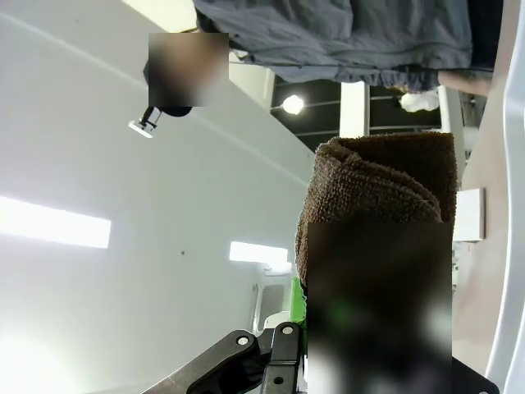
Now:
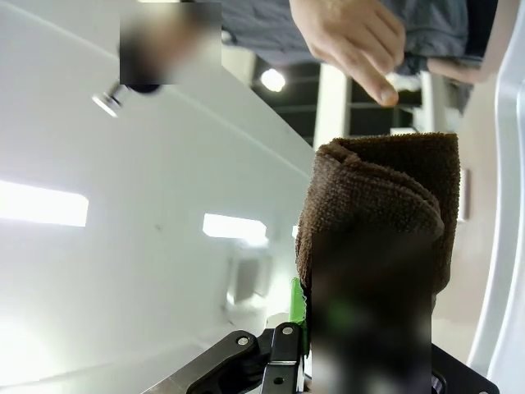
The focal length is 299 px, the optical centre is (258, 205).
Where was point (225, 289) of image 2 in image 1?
[250, 315]
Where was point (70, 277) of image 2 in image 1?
[93, 299]
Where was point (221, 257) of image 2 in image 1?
[243, 282]
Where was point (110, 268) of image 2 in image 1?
[132, 291]
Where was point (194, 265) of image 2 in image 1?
[216, 290]
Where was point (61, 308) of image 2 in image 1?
[82, 328]
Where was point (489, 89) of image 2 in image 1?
[499, 106]
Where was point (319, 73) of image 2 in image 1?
[339, 95]
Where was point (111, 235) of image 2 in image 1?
[134, 259]
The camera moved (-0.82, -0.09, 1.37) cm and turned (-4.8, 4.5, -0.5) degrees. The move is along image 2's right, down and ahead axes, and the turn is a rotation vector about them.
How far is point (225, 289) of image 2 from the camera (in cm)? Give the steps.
Match in image 1: (250, 315)
Lens distortion: small
Corrected for the turn = (250, 315) rotated by (4.8, -4.5, 0.5) degrees = (226, 288)
Parallax in x = 226 − 225 = 1 px, too small to triangulate
Estimated depth ≈ 275.8 cm
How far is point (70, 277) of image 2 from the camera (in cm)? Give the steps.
Match in image 1: (93, 299)
Lens distortion: too large to triangulate
Estimated depth ≈ 140.3 cm
